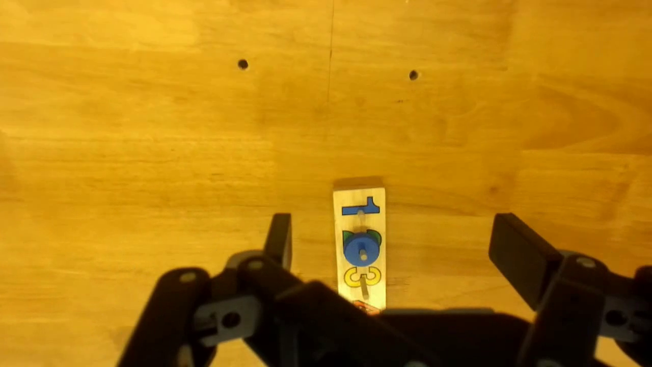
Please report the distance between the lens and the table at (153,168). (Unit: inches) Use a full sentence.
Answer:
The table at (153,168) has a depth from the camera of 14.8 in.
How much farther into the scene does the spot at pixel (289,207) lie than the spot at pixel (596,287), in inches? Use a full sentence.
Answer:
The range offset of the spot at pixel (289,207) beyond the spot at pixel (596,287) is 11.5 in.
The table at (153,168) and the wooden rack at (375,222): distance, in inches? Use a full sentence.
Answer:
The distance of the table at (153,168) from the wooden rack at (375,222) is about 9.2 in.
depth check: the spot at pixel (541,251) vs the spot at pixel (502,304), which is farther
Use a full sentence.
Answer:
Of the spot at pixel (541,251) and the spot at pixel (502,304), the more remote from the camera is the spot at pixel (502,304).
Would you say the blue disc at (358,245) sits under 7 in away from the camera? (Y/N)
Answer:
N.
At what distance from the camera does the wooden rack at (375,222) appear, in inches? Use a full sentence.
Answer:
From where the picture was taken, the wooden rack at (375,222) is about 15.5 in away.
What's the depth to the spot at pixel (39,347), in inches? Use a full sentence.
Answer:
The distance from the camera to the spot at pixel (39,347) comes out to 17.6 in.
